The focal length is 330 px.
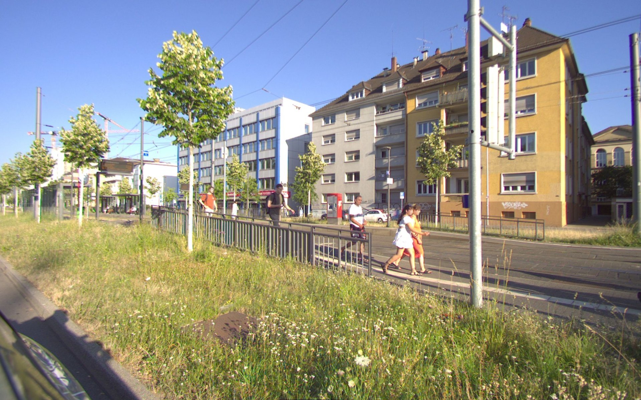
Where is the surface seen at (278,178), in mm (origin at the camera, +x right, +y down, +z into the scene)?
(-6027, -3314, 54756)

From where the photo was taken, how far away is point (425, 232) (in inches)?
263

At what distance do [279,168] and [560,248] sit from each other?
45.9 metres

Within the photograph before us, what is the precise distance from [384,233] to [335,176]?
30.5 meters

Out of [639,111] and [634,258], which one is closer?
[634,258]

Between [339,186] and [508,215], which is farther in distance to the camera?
[339,186]

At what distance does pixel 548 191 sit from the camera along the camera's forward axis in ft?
91.4

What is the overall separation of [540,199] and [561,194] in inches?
60.1

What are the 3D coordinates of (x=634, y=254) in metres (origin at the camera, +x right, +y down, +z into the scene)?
(9.97, 1.68, 10.40)

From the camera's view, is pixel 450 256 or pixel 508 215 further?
pixel 508 215

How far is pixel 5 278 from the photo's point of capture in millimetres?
6679

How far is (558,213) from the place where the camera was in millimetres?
27323

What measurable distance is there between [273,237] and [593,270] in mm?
7278

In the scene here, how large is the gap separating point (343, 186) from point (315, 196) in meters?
4.08

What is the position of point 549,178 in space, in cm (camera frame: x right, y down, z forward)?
(1952, -163, 2784)

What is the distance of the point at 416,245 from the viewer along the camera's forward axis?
7.17 m

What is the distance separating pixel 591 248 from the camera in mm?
11953

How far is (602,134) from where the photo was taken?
78.2m

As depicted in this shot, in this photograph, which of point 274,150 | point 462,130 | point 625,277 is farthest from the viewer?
point 274,150

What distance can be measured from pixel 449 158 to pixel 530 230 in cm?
568

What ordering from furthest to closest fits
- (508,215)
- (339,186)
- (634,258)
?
(339,186)
(508,215)
(634,258)

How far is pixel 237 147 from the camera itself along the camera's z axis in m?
63.2

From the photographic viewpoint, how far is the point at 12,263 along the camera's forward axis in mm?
7837
